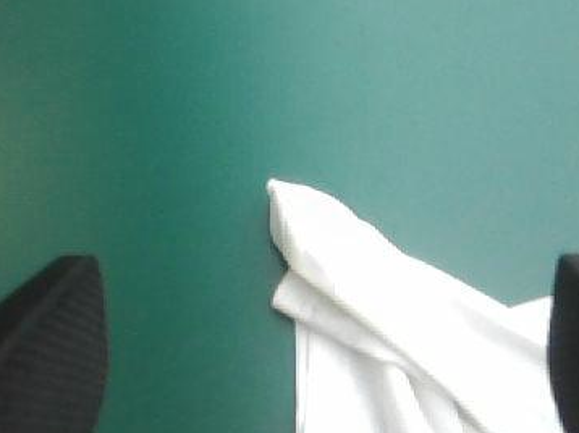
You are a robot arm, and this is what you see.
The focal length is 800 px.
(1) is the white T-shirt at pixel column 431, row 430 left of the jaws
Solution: nope
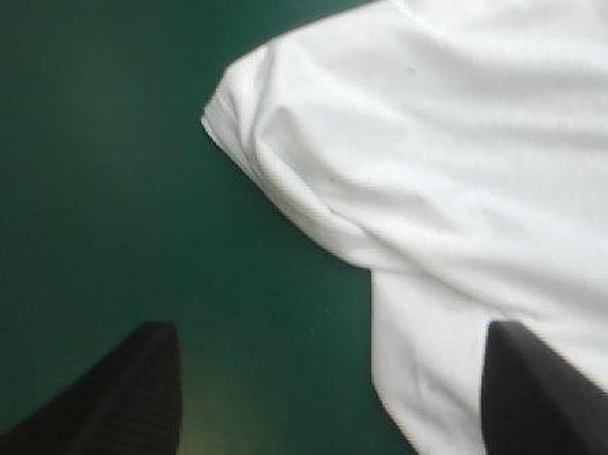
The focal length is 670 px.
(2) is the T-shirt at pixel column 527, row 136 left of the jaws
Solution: nope
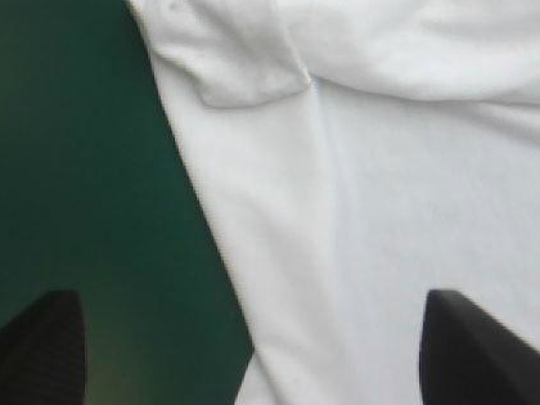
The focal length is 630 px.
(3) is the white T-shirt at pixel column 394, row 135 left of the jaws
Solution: nope
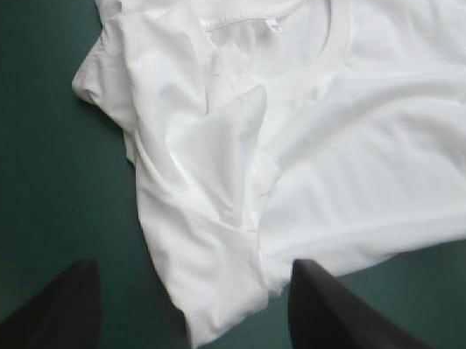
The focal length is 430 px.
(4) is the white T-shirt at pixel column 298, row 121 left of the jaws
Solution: nope
